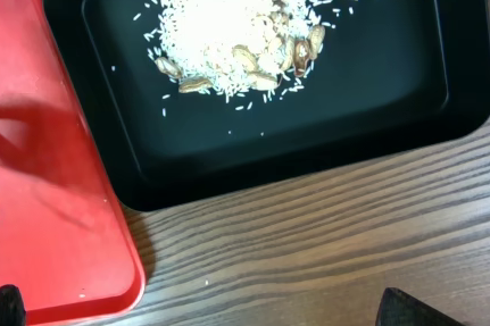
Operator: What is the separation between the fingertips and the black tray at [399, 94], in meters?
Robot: 0.246 m
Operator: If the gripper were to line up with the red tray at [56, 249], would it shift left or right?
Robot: left
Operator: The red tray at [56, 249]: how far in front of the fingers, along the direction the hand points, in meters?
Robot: 0.228 m
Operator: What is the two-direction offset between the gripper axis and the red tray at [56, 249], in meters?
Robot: left 0.145 m, down 0.154 m
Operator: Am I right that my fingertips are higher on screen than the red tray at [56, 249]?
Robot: no
